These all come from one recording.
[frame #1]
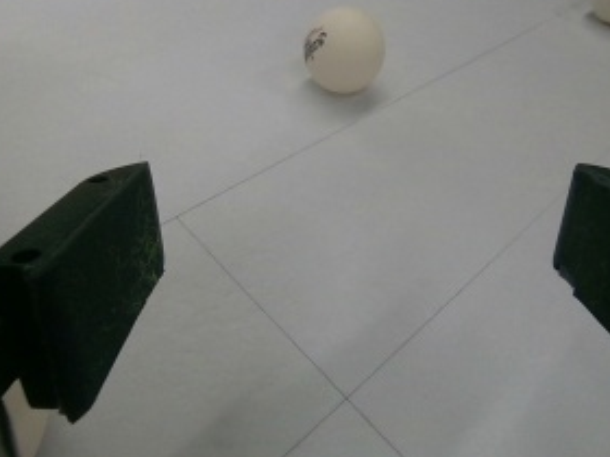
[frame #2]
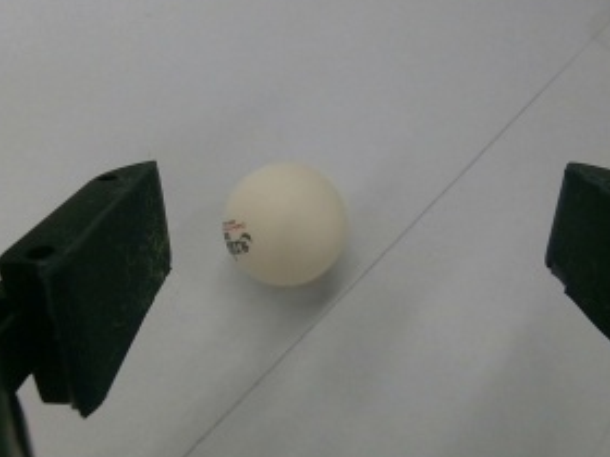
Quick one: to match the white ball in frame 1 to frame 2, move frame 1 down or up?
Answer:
down
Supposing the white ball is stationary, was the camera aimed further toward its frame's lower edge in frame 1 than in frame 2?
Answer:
yes
